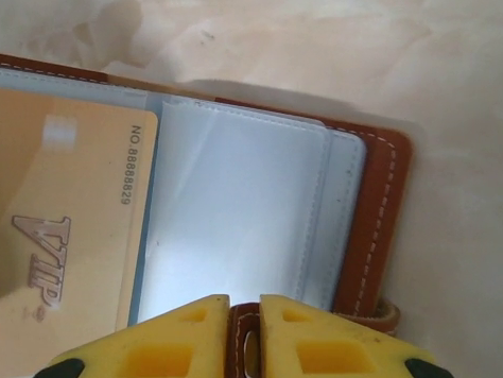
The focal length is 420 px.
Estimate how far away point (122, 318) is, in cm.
13.1
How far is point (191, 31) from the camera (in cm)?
13.7
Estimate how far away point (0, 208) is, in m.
0.113
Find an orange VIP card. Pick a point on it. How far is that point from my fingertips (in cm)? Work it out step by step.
Where the fingertips would meet: at (246, 315), depth ≈ 9.3 cm
Orange VIP card: at (48, 173), depth ≈ 11.6 cm
Ahead = object depth - fingertip depth = 11.6 - 9.3 = 2.3 cm
Right of the fingertips ≈ -5.5 cm
Down from the fingertips ≈ -3.1 cm
Distance = sqrt(ahead^2 + right^2 + down^2) = sqrt(2.3^2 + (-5.5)^2 + (-3.1)^2) = 6.7 cm
